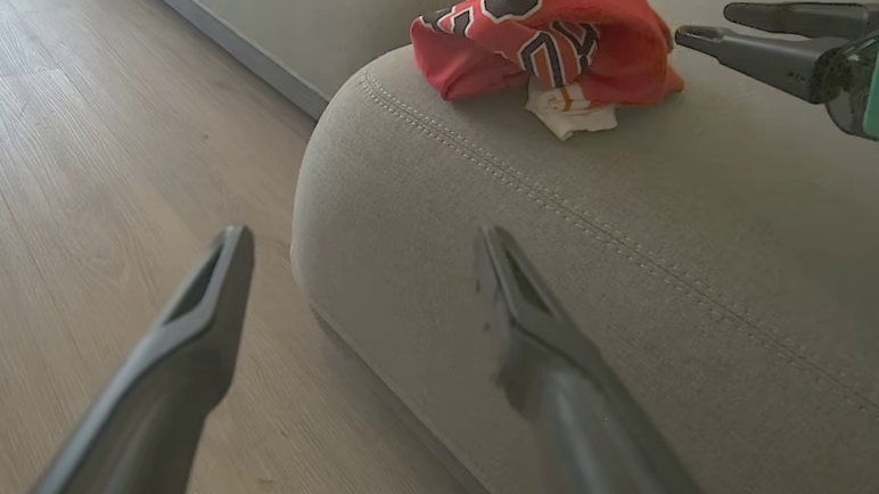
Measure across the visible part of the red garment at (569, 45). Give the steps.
Real size ≈ 16.3 cm
Opposite edges: (416, 59), (670, 36)
Size in the image = sqrt((670 - 416)^2 + (59 - 36)^2) = 255 px
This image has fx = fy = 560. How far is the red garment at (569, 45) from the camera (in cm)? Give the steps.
Distance from the camera = focal length * real size / size in the image = 560 * 16.3 / 255 = 35.8 cm
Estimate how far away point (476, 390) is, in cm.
39.4
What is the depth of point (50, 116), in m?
0.929
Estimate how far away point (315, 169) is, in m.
0.486
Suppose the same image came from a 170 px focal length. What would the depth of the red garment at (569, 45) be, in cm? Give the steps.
Distance from the camera = focal length * real size / size in the image = 170 * 16.3 / 255 = 10.9 cm
